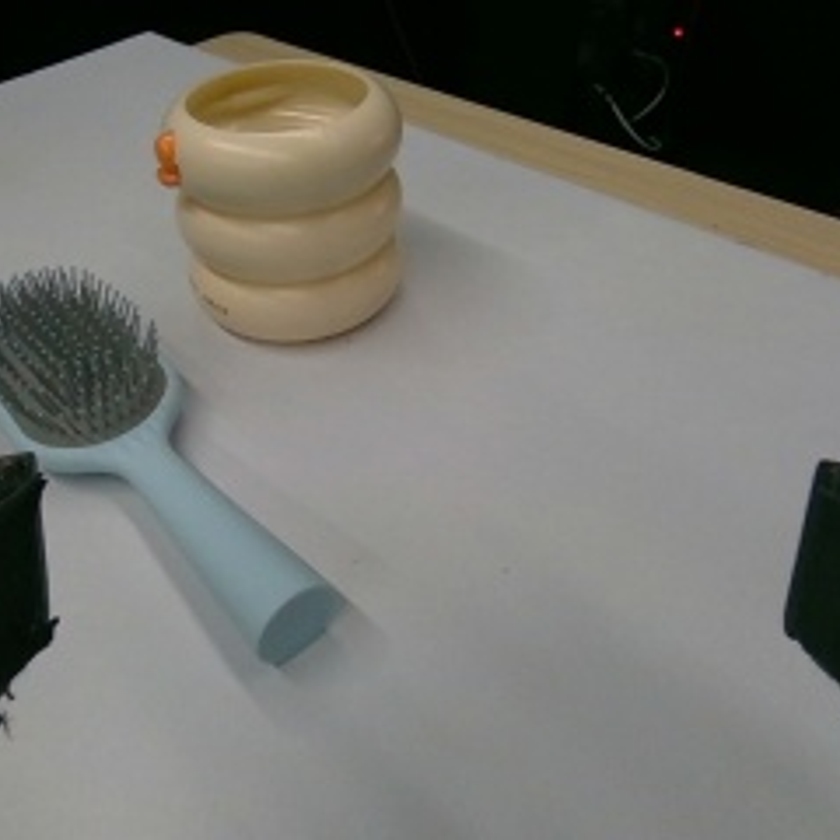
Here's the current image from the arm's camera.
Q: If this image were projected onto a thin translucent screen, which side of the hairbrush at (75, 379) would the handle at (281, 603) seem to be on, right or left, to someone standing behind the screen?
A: left
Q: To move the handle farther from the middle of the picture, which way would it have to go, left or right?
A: left
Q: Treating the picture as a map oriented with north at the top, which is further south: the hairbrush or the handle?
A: the handle
